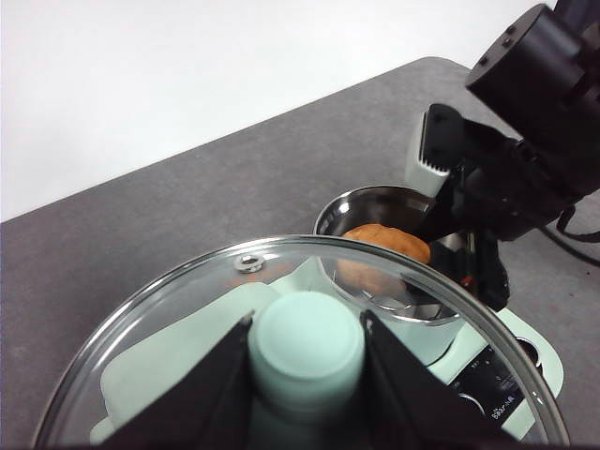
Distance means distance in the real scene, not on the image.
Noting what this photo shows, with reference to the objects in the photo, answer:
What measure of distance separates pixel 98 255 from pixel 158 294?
1.325 ft

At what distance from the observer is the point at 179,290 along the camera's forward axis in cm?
17.4

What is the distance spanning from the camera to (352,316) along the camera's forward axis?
4.42 inches

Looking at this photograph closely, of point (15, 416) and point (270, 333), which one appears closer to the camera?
point (270, 333)

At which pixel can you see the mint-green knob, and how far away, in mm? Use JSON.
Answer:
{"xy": [307, 347], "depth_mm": 105}

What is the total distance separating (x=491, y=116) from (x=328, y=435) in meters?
0.837

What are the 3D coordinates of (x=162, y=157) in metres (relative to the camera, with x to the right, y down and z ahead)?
(-0.225, -0.107, 0.664)

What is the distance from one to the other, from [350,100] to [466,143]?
560 millimetres

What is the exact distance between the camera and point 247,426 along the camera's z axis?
0.355 ft

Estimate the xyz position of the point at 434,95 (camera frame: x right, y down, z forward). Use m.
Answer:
(0.257, -0.264, 0.865)

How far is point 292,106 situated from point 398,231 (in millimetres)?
500

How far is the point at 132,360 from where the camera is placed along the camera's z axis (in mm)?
155

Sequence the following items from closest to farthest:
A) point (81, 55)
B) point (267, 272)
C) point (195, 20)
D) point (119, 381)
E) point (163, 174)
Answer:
point (119, 381) → point (267, 272) → point (81, 55) → point (195, 20) → point (163, 174)

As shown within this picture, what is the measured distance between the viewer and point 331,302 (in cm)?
11.5

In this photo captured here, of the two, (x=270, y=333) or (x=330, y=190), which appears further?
(x=330, y=190)

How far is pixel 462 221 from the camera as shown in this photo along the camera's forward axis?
327 mm

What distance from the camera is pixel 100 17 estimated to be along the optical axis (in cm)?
49.3

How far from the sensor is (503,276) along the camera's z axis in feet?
1.049
